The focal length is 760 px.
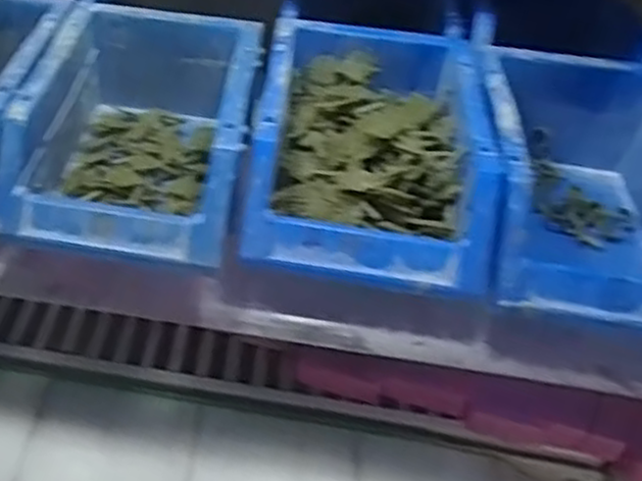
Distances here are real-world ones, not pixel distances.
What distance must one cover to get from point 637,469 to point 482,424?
87mm

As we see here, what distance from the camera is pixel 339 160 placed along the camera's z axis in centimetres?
42.4

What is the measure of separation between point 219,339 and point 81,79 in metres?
0.20

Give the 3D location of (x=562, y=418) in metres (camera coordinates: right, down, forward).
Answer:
(0.137, 0.103, 0.494)

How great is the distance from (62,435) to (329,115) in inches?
9.66

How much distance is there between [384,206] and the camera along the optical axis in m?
0.41

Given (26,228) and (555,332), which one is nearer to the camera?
(26,228)

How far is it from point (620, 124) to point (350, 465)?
27.6 cm

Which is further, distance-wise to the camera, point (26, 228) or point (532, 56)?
point (532, 56)

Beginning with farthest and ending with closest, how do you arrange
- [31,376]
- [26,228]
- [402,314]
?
[31,376] > [402,314] > [26,228]

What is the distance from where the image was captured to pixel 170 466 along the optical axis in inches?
17.34

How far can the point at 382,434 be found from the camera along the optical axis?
486 mm

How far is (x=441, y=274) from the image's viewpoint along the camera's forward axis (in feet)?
1.31

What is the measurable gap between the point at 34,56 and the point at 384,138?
8.12 inches

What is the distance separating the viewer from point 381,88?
1.644 feet

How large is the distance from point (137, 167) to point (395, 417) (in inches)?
8.85

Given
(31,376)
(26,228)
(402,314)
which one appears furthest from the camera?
(31,376)

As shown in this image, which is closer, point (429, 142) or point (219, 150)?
point (219, 150)

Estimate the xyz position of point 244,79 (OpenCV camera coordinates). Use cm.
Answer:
(-4.5, -9.2, 42.9)

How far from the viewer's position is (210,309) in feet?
1.33

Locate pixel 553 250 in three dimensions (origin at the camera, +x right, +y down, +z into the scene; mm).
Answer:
(132, 4, 484)

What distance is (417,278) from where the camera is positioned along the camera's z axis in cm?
40.0

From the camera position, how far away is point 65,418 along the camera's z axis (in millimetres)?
450
